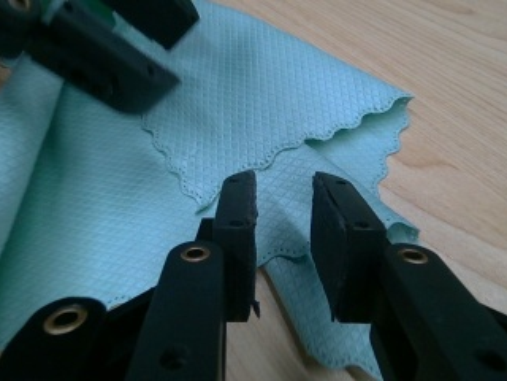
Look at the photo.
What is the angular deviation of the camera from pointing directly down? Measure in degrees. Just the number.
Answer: 31
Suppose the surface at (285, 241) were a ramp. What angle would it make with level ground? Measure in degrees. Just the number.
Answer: 2
